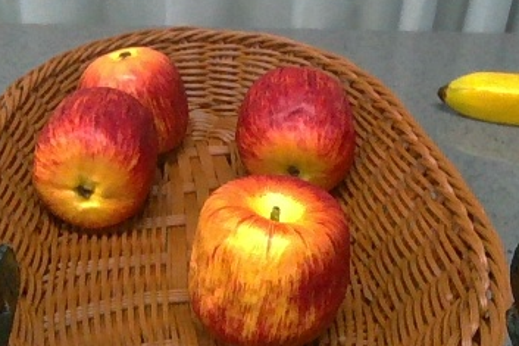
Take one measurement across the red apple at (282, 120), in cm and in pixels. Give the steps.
Actual size ≈ 6.5 cm
Endpoints: (240, 111), (354, 136)
Size in the image = sqrt((354 - 240)^2 + (136 - 111)^2) = 117 px
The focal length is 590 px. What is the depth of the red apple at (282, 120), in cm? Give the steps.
Distance from the camera = focal length * actual size / size in the image = 590 * 6.5 / 117 = 32.8 cm
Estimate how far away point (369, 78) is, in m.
0.377
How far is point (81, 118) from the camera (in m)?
0.296
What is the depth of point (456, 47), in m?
0.611
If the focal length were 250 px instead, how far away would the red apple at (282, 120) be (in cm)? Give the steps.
Distance from the camera = focal length * actual size / size in the image = 250 * 6.5 / 117 = 13.9 cm
